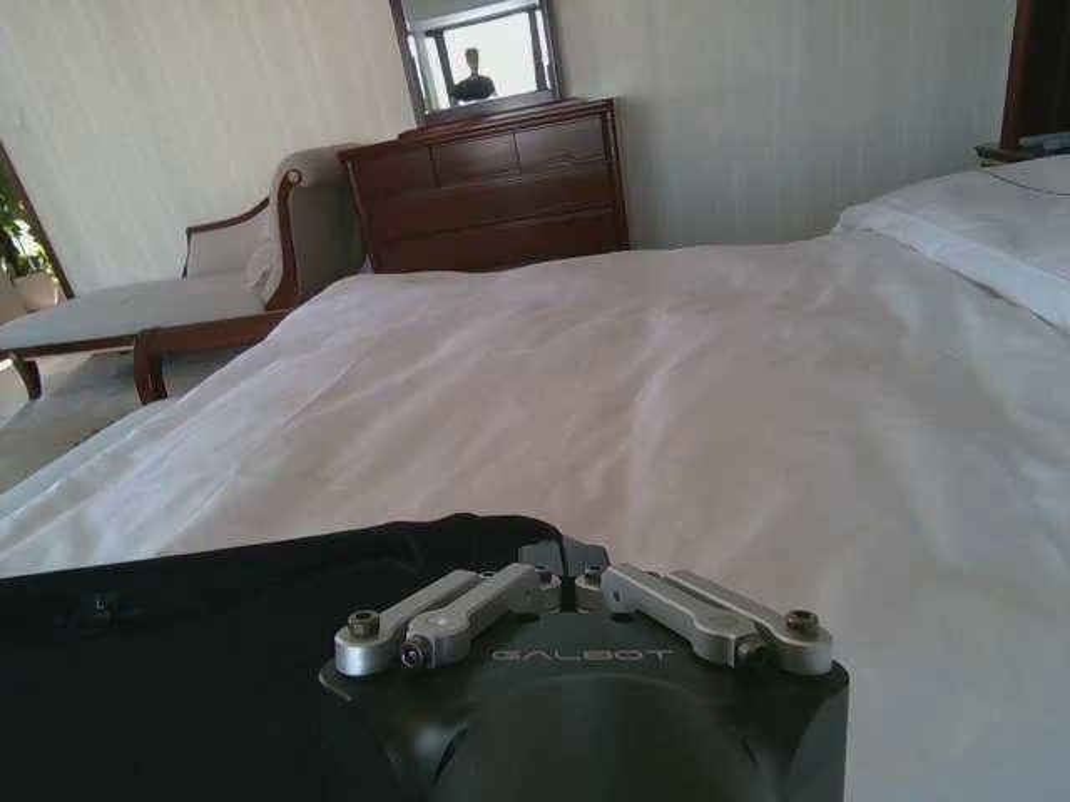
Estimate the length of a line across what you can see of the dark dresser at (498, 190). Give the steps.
Physical size: about 111.0 cm
Edges: (359, 213), (618, 171)
Size in pixels = sqrt((618 - 359)^2 + (213 - 171)^2) = 262 px
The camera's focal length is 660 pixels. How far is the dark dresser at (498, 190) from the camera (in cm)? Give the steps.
Depth = focal length * physical size / size in pixels = 660 * 111.0 / 262 = 279.6 cm
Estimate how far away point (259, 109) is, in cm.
317.2
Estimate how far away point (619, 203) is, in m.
2.623
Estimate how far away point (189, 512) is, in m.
0.586
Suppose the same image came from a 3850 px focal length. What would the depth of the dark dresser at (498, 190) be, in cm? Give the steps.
Depth = focal length * physical size / size in pixels = 3850 * 111.0 / 262 = 1631.1 cm
